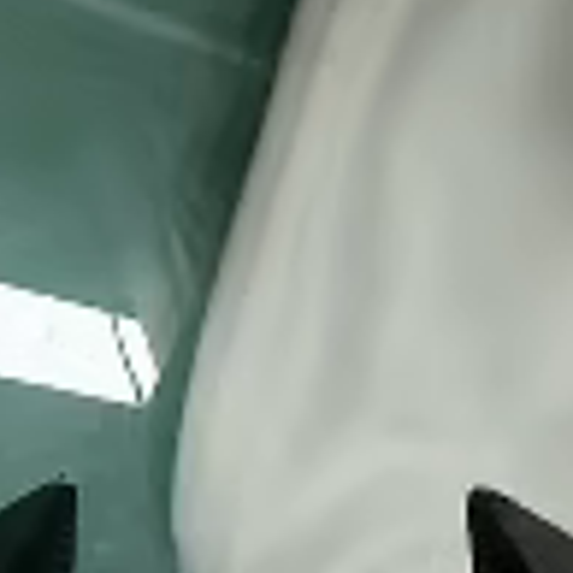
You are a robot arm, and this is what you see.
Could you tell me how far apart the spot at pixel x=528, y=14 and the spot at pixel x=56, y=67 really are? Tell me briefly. 7.3 cm
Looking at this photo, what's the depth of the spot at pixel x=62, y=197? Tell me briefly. The camera is 18.6 cm from the spot at pixel x=62, y=197.
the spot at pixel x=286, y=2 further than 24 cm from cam no
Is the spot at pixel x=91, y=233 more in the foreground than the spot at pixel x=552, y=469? yes
